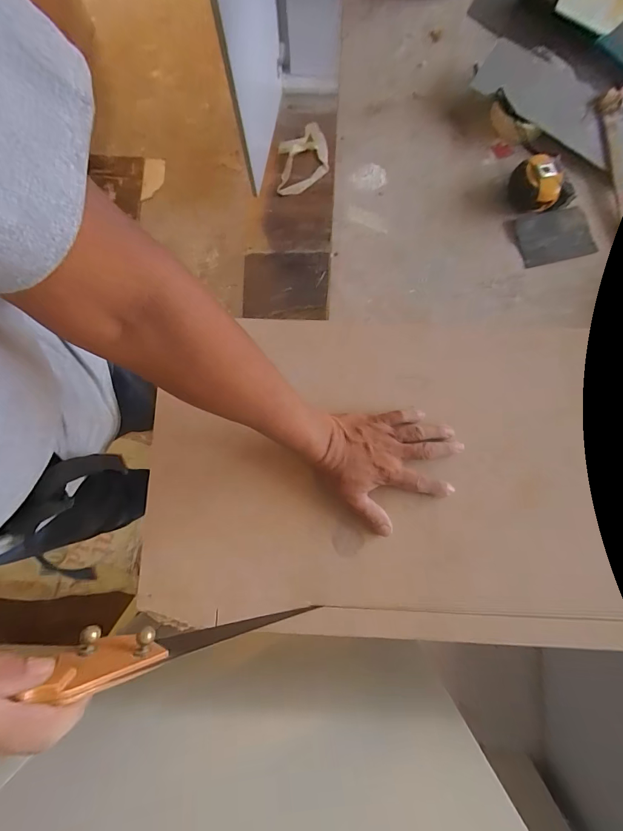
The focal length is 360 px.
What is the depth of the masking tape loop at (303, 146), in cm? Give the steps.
Opposite edges: (306, 125), (306, 190)
Real size ≈ 26.4 cm
Size in pixels = 190 - 125 = 65 px
Depth = focal length * real size / size in pixels = 360 * 26.4 / 65 = 146.2 cm
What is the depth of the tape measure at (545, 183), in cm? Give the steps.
Opposite edges: (507, 193), (575, 193)
Real size ≈ 9.9 cm
Size in pixels = 575 - 507 = 68 px
Depth = focal length * real size / size in pixels = 360 * 9.9 / 68 = 52.4 cm
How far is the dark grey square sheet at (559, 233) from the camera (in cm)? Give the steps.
Opposite edges: (515, 244), (589, 227)
Real size ≈ 11.2 cm
Size in pixels = sqrt((589 - 515)^2 + (244 - 227)^2) = 76 px
Depth = focal length * real size / size in pixels = 360 * 11.2 / 76 = 53.1 cm
